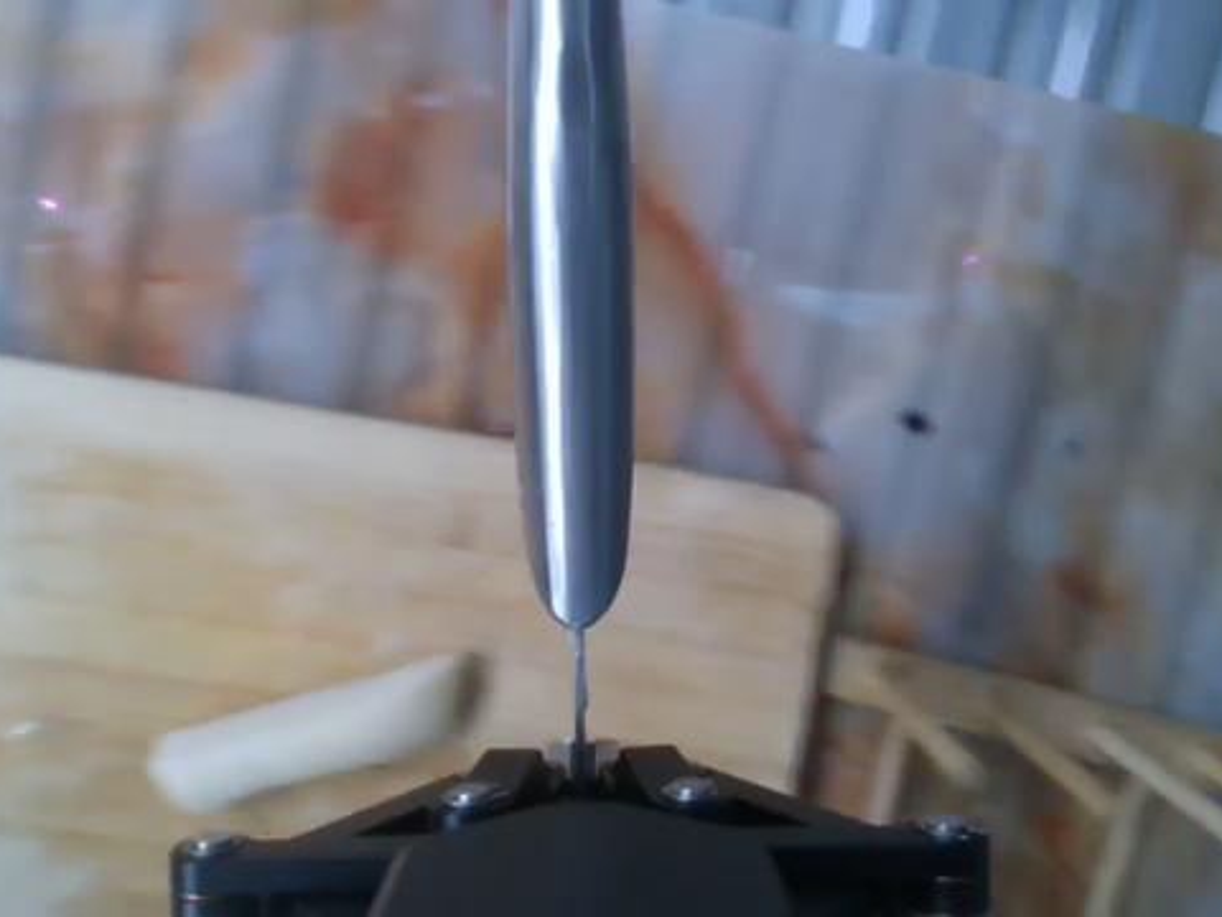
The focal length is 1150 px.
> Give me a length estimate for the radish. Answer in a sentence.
I'd guess 4.5 in.
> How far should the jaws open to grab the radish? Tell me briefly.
Just about 1.1 in.
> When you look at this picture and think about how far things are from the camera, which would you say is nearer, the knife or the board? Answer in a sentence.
That's the knife.
